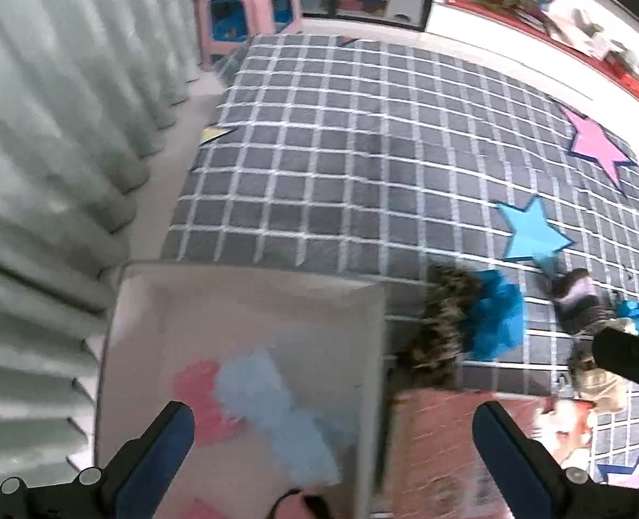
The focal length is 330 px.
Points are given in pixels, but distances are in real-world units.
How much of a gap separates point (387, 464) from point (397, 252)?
216 millimetres

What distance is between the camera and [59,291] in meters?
0.632

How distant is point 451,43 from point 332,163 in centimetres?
153.5

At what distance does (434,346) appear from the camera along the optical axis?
24.2cm

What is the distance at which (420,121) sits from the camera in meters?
0.415

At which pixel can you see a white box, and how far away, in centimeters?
(374, 373), 21.7 centimeters

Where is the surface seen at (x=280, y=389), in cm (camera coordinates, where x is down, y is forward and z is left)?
(10.3, 25.1, 3.2)

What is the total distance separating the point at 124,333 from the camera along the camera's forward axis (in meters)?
0.226

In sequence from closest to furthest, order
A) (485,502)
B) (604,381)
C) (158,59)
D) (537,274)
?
(485,502), (604,381), (537,274), (158,59)

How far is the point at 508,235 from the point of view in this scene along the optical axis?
354mm

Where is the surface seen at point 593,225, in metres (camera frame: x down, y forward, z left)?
(-0.070, 0.368, -0.402)

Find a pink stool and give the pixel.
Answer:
(249, 10)

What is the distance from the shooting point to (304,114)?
40.9 cm

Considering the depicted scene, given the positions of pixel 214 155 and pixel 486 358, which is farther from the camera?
pixel 214 155

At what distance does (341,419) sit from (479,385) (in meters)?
0.148

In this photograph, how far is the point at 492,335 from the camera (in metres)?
0.246

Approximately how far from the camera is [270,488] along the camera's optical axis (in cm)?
24.4

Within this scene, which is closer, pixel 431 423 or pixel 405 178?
pixel 431 423

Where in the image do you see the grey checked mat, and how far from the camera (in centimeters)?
[395, 157], 38.5 centimeters

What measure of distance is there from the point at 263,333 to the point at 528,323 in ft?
0.940
